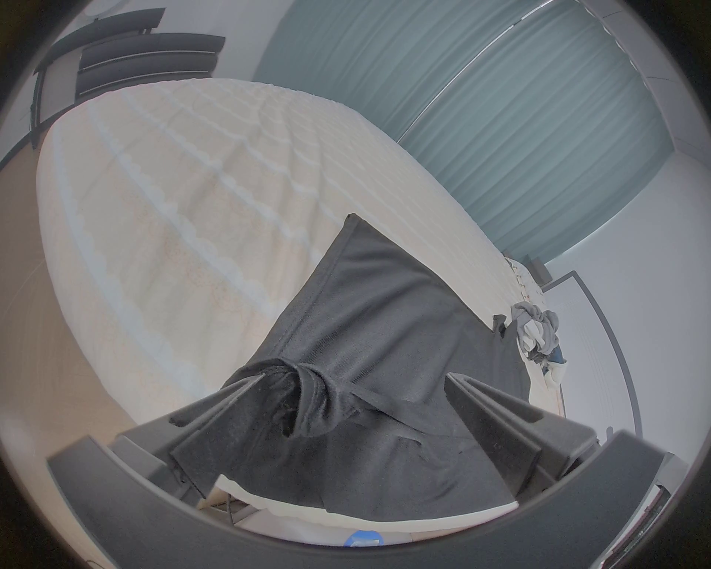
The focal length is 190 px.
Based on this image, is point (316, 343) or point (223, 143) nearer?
point (316, 343)

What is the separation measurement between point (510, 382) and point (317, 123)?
2.641ft

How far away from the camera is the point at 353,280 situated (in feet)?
0.663

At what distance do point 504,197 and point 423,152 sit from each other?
0.760 metres

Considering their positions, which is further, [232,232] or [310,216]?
[310,216]

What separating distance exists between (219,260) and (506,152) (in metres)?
1.819

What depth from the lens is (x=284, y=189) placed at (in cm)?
21.7

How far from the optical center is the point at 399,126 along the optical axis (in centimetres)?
122.0

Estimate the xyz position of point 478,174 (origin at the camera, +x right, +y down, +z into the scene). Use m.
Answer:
(0.968, -0.863, 1.224)

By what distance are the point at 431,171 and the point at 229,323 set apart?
1699 millimetres

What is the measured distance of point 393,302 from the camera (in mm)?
220

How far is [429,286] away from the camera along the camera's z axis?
28.6 centimetres

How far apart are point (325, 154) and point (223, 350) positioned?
385 millimetres

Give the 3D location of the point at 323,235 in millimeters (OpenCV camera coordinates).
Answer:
(-36, -57, 218)

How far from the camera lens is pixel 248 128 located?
242mm

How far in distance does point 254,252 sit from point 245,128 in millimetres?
263

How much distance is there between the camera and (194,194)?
0.464 ft

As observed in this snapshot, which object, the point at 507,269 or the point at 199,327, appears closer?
the point at 199,327

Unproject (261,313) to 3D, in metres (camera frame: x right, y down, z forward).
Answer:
(-0.070, 0.022, 0.136)

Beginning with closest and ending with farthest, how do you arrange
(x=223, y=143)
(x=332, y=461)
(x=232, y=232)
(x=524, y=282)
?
(x=332, y=461) → (x=232, y=232) → (x=223, y=143) → (x=524, y=282)

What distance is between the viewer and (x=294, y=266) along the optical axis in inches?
6.79

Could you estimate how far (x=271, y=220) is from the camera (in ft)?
0.602

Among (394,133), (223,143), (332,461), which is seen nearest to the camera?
(332,461)
